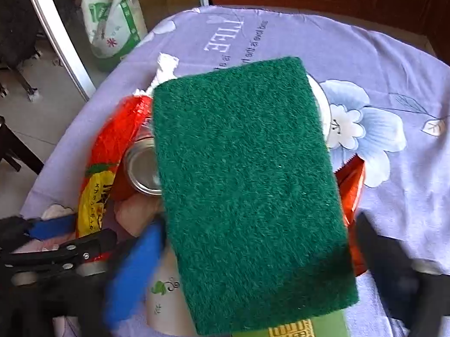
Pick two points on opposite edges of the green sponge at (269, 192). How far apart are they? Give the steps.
True span: about 6.7 cm
Edges: (166, 214), (334, 179)
Span in pixels = sqrt((334 - 166)^2 + (214 - 179)^2) = 172 px
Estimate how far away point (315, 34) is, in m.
0.42
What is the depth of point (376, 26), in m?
1.23
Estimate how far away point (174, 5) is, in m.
1.06
